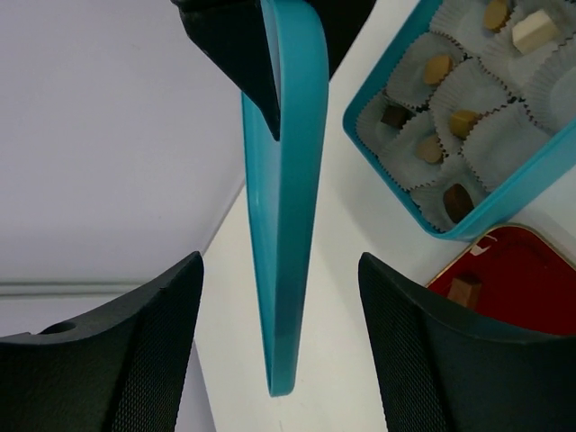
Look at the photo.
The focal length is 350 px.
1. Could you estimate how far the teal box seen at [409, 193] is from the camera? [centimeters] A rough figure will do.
About 34cm.
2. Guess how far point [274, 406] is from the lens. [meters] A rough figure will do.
About 0.52m.
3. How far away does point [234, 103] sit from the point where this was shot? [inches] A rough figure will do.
About 22in.
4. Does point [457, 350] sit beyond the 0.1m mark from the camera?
No.
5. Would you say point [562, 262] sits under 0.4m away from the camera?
Yes.
